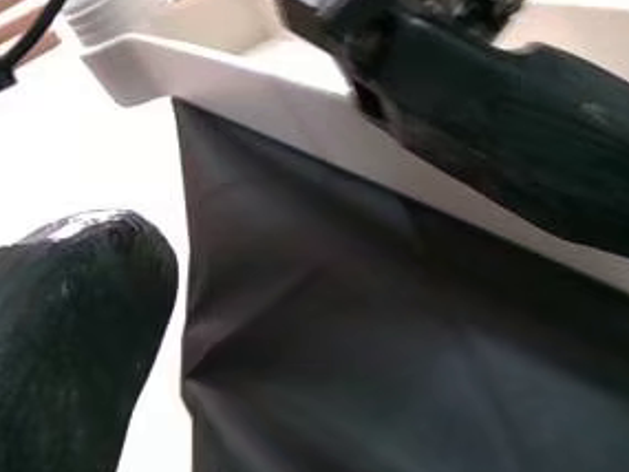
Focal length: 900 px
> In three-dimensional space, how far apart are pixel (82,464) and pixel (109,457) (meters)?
0.006 meters.
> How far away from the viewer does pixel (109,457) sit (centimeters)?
8.6 centimeters.
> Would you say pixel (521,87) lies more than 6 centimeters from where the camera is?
Yes.
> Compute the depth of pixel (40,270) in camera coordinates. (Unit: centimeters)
8.0 centimeters.
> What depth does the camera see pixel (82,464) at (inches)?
3.1 inches.
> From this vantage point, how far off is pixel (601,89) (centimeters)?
11.1 centimeters.
